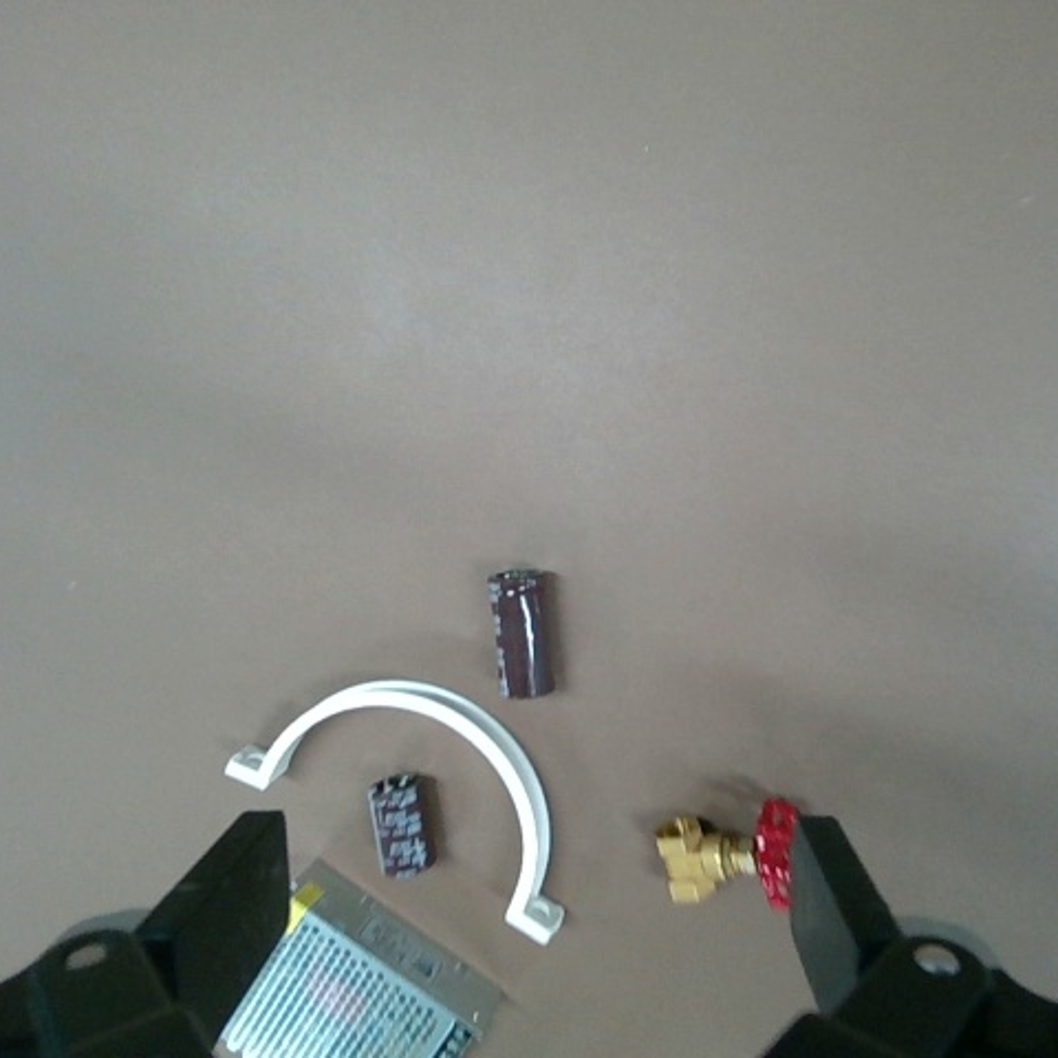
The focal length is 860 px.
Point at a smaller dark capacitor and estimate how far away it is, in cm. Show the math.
Position in the image: (397, 805)
Endpoints: (390, 776), (411, 875)
Size in the image = √((411 - 390)² + (875 - 776)²) = 101 px
Actual size ≈ 5.2 cm
Distance from the camera = focal length · actual size / size in the image = 860 · 5.2 / 101 = 44.3 cm
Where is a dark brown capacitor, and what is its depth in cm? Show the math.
Position in the image: (514, 589)
Endpoints: (516, 569), (526, 696)
Size in the image = √((526 - 516)² + (696 - 569)²) = 127 px
Actual size ≈ 6.4 cm
Distance from the camera = focal length · actual size / size in the image = 860 · 6.4 / 127 = 43.3 cm
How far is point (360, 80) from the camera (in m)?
0.43
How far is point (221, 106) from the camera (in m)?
0.45
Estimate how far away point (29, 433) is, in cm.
48.7
